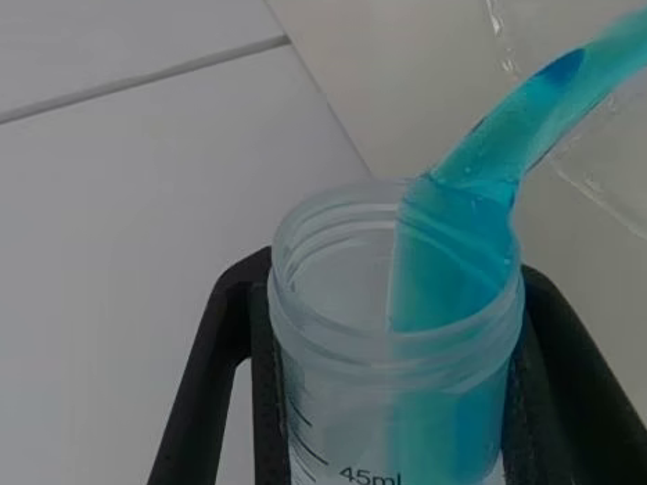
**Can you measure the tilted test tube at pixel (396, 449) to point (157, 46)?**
They're about 356 millimeters apart.

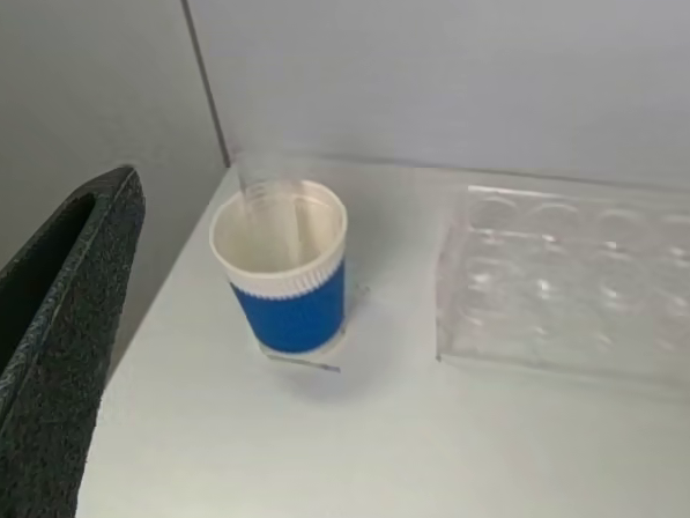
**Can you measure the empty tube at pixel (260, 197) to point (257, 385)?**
They're about 118 millimeters apart.

